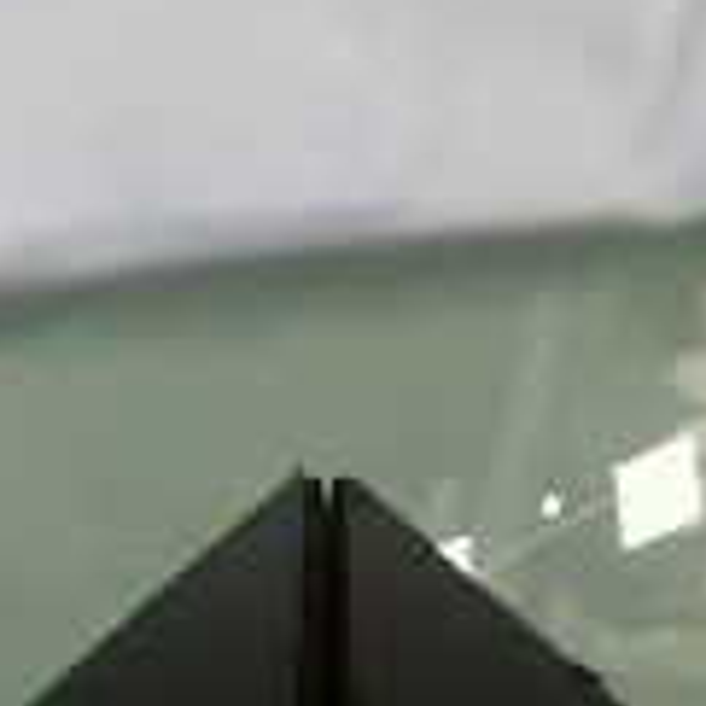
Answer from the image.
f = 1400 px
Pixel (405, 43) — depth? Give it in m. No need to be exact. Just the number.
0.30
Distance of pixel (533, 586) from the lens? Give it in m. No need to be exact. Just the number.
0.35
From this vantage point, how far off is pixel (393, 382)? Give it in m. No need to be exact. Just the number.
0.31
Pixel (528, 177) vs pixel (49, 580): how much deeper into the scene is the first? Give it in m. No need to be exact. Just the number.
0.05
